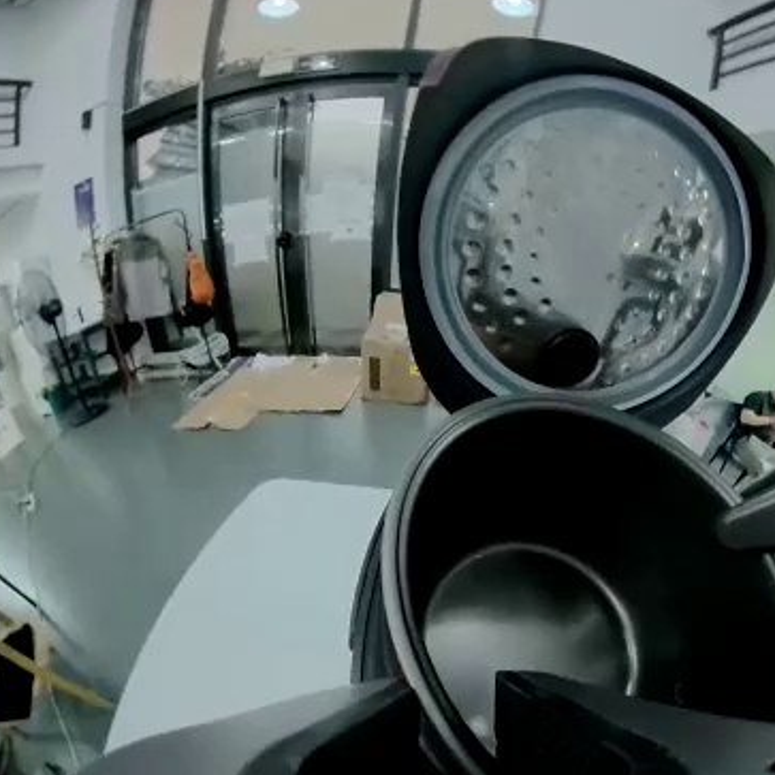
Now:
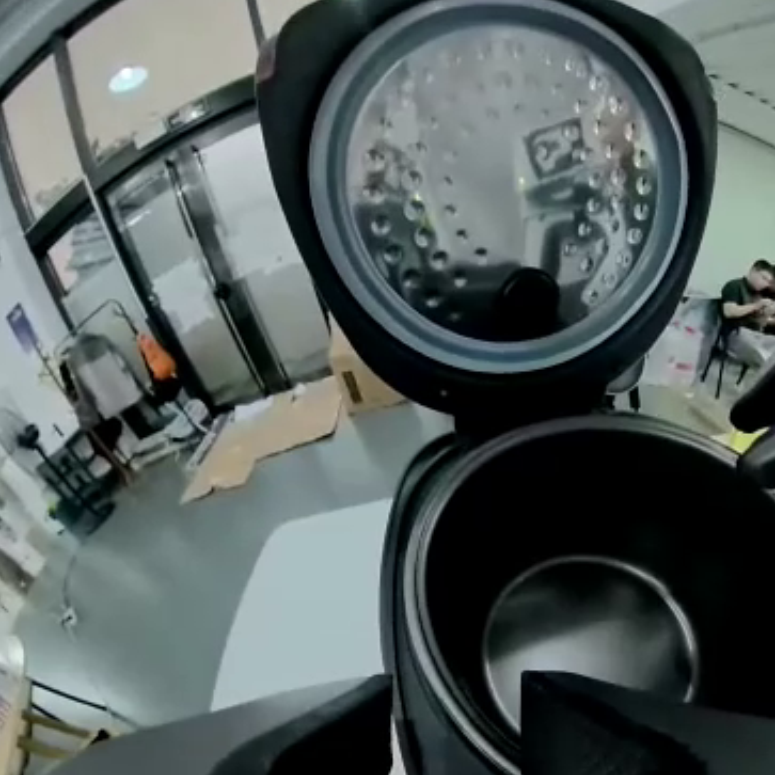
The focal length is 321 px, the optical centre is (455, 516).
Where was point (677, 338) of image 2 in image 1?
[690, 427]
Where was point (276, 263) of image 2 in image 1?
[344, 233]
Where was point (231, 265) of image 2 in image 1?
[302, 219]
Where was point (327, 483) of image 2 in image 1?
[322, 456]
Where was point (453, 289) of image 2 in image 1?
[512, 324]
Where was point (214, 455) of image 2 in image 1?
[220, 393]
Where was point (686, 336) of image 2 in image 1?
[699, 428]
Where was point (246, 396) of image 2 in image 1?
[270, 347]
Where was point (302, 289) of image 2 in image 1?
[359, 266]
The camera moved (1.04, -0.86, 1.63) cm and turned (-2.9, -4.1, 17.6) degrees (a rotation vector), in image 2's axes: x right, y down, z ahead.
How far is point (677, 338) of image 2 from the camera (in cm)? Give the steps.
Match in image 1: (690, 427)
Lens distortion: too large to triangulate
Depth by eye ≈ 193.0 cm
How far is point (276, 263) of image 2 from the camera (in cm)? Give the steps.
Match in image 1: (344, 233)
Lens distortion: too large to triangulate
Depth by eye ≈ 201.8 cm
